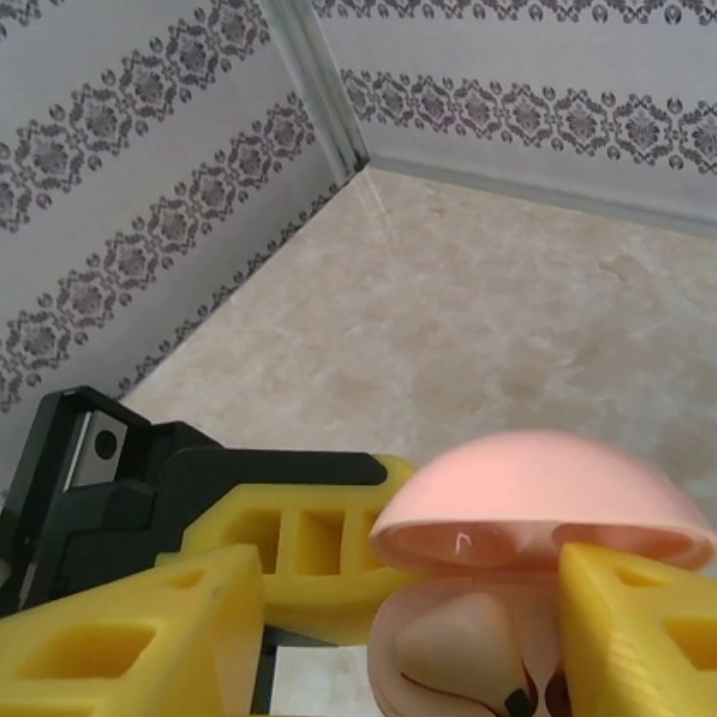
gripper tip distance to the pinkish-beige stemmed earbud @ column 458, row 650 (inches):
0.4
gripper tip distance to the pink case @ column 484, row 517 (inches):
0.6
